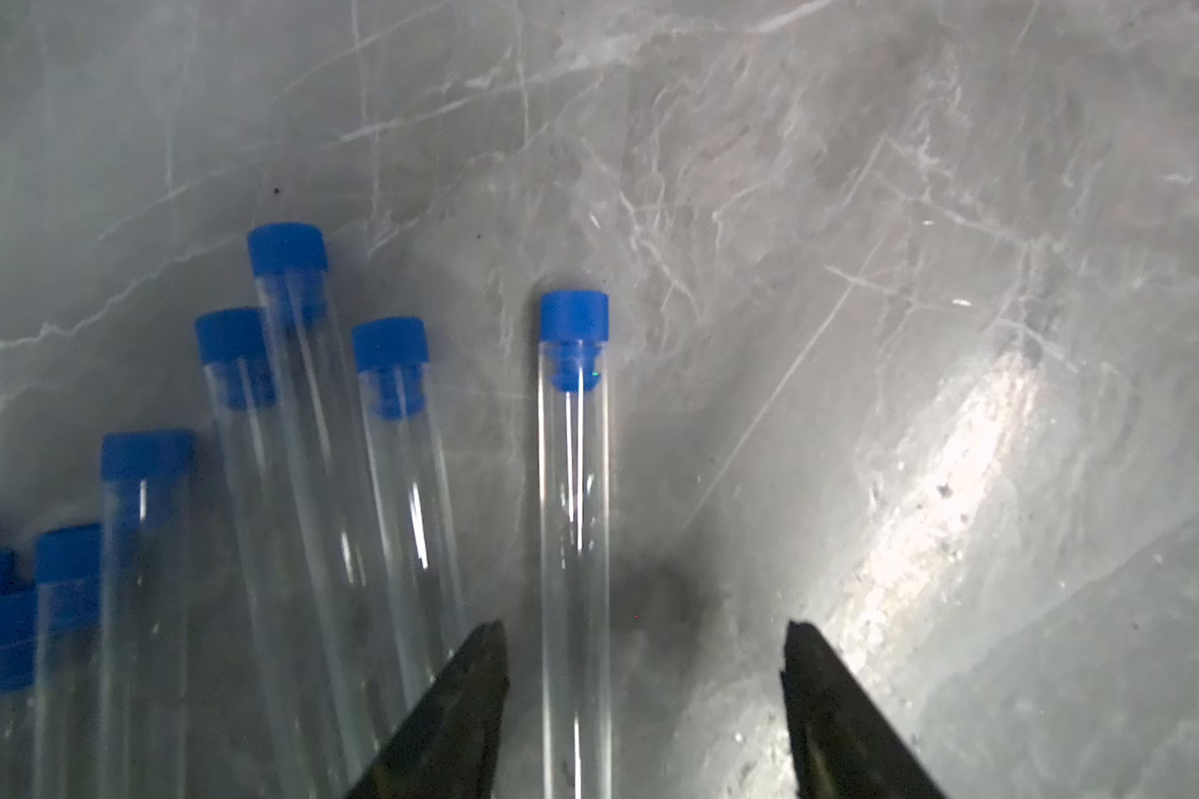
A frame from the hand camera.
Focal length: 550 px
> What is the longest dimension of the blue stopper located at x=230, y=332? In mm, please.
23 millimetres
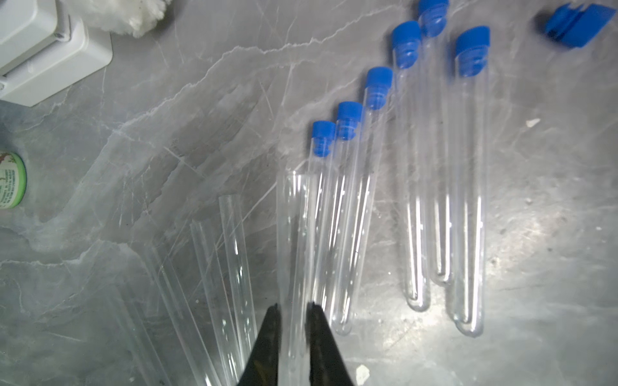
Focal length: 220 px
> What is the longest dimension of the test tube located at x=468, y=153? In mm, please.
163 millimetres
